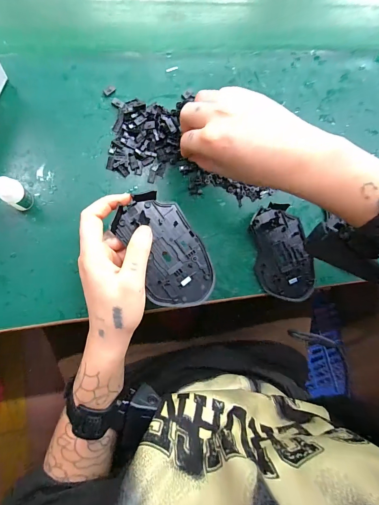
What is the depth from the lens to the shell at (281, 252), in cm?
33.8
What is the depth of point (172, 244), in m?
0.269
